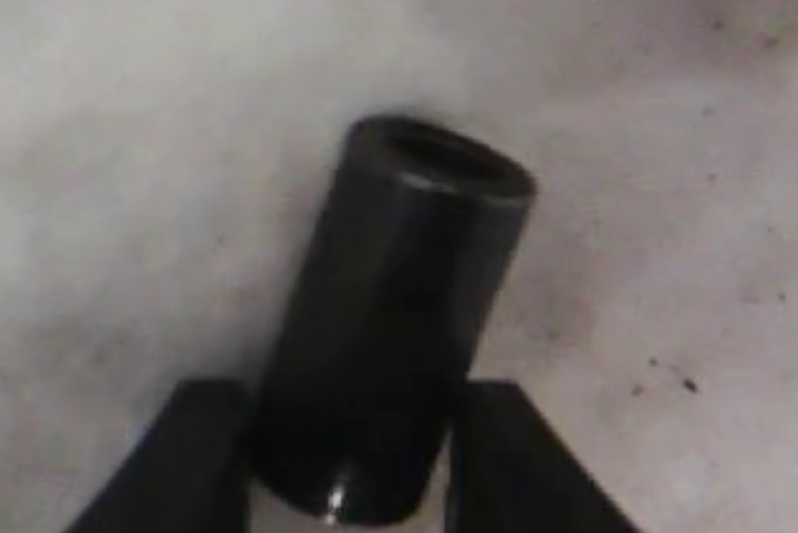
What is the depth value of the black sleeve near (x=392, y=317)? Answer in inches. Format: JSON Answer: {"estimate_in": 4.2}
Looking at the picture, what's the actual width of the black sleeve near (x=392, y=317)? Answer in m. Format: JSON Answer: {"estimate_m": 0.017}
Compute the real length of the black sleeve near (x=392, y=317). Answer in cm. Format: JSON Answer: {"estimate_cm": 3.7}
